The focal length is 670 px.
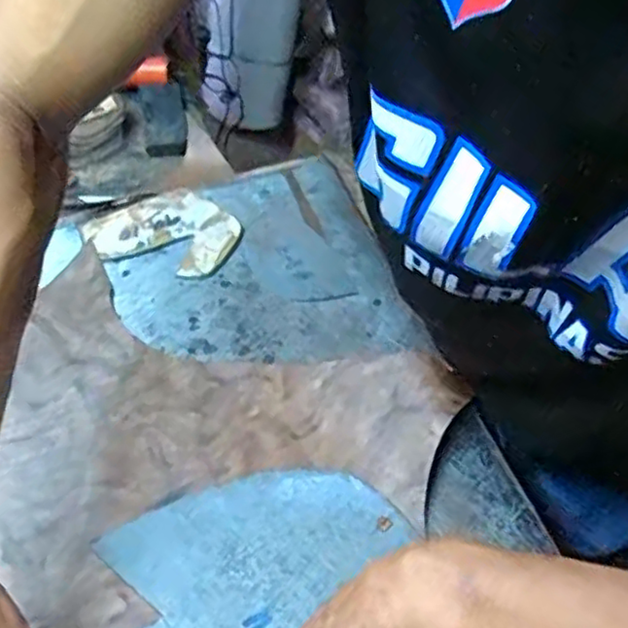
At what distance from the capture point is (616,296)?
29.1cm

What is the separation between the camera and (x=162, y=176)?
0.76m

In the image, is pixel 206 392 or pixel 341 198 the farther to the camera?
pixel 341 198

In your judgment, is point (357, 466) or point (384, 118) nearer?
point (384, 118)

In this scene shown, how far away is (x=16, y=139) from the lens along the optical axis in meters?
0.33

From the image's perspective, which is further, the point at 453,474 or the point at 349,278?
the point at 349,278

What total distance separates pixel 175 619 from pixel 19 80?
313 mm

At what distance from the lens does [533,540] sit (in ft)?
1.44

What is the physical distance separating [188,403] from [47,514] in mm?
124

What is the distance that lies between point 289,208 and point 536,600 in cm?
46.0

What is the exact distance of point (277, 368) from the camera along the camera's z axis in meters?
0.53

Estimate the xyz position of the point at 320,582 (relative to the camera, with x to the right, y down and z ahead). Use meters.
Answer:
(0.004, 0.169, 0.420)

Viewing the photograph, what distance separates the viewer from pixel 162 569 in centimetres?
42.4

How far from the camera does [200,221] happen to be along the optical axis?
25.57 inches

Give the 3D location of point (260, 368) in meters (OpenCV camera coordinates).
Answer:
(-0.043, 0.044, 0.534)

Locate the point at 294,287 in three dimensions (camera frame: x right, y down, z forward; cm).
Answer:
(-1.8, -2.4, 59.4)

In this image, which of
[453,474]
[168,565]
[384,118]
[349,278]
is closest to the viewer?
[384,118]

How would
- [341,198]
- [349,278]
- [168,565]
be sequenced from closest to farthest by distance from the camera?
1. [168,565]
2. [349,278]
3. [341,198]

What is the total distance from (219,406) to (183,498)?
0.261ft

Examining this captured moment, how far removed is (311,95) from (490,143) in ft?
6.20

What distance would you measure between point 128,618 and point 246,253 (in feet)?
1.08

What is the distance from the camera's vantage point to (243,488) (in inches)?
18.22

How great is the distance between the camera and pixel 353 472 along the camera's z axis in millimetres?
473
